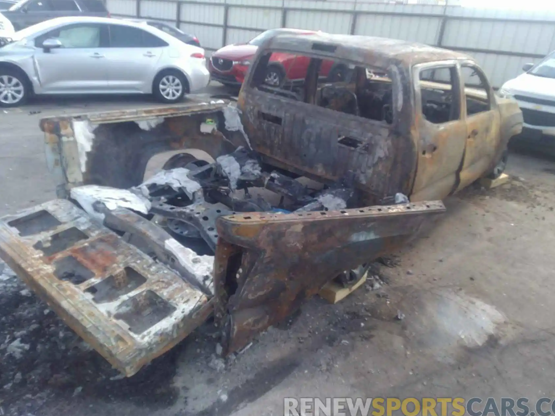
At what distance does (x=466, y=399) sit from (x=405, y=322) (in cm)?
69

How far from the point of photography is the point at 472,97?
15.7ft

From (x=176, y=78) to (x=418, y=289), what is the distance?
293 inches

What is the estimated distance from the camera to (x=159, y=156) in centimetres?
643

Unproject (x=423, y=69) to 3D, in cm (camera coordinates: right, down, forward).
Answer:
(112, -107, 333)

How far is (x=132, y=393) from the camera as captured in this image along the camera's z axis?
8.27ft

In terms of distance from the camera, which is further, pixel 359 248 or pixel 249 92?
pixel 249 92

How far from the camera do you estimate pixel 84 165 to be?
11.0 feet

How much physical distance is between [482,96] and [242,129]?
104 inches

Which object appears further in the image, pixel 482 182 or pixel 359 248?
pixel 482 182

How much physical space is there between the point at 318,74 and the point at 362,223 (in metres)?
2.24

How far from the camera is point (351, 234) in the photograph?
8.15 feet

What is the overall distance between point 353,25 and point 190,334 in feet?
43.0

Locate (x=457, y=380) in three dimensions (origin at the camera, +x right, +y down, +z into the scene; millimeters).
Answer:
(1145, 1098, 2783)

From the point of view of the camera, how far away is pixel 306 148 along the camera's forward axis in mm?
3716

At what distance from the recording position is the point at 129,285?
256 cm

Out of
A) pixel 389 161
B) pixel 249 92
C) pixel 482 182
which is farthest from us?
pixel 482 182

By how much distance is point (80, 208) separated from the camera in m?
3.27

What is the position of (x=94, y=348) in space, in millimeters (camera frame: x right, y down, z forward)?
(-914, 703, 2247)

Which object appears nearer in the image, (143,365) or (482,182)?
(143,365)

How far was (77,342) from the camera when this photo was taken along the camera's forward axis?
2.85m

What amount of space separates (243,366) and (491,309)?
6.71 feet

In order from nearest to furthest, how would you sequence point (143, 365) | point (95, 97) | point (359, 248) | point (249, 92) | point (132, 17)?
point (143, 365) < point (359, 248) < point (249, 92) < point (95, 97) < point (132, 17)
